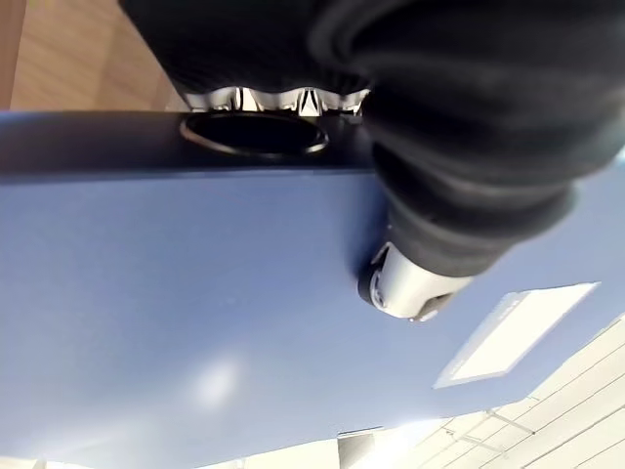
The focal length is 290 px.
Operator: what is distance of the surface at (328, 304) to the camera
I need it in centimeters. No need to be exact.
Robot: About 12 centimeters
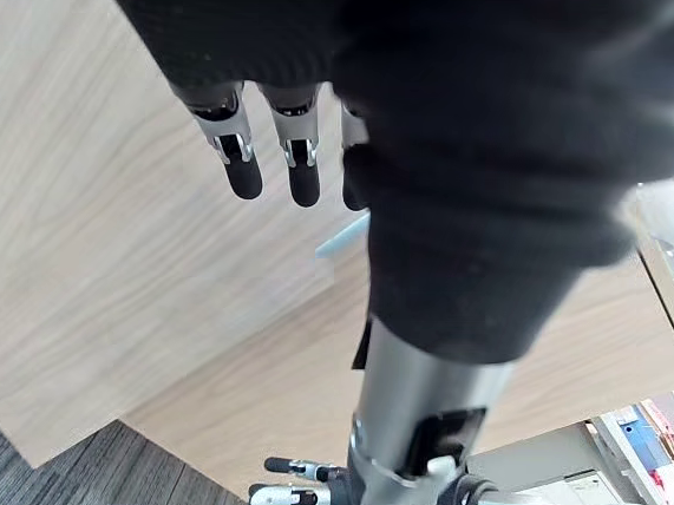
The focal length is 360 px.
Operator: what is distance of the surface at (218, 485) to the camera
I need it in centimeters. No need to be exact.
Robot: About 72 centimeters
